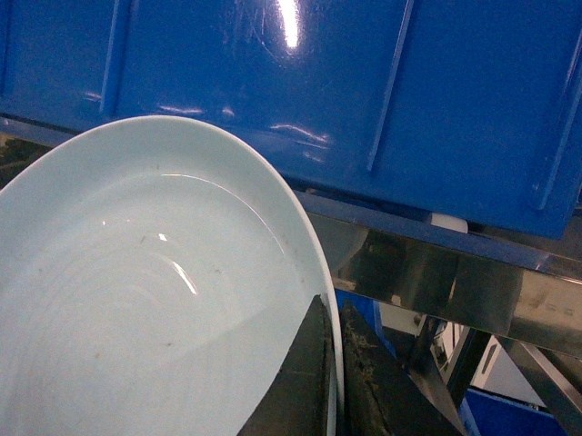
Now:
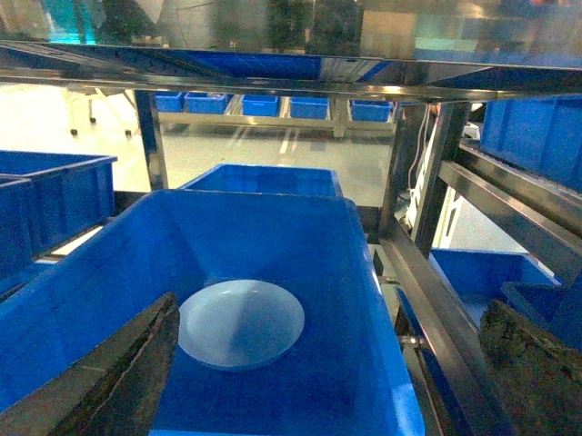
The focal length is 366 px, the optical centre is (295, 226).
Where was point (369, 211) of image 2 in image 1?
[404, 338]
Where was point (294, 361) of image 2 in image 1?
out of view
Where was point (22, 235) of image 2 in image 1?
hidden
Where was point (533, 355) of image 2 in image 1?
on the gripper
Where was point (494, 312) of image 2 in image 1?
on the gripper
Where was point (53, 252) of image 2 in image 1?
hidden
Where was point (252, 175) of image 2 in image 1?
hidden
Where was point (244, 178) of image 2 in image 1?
hidden
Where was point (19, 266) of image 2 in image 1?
hidden
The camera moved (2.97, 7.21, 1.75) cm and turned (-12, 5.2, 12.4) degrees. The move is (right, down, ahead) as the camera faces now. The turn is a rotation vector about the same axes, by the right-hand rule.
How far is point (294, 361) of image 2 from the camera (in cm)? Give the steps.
Match in image 1: out of view, so can't triangulate
Depth ≈ 47.4 cm
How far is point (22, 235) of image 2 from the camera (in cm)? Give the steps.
Match in image 1: hidden, so can't triangulate
Depth ≈ 71.3 cm
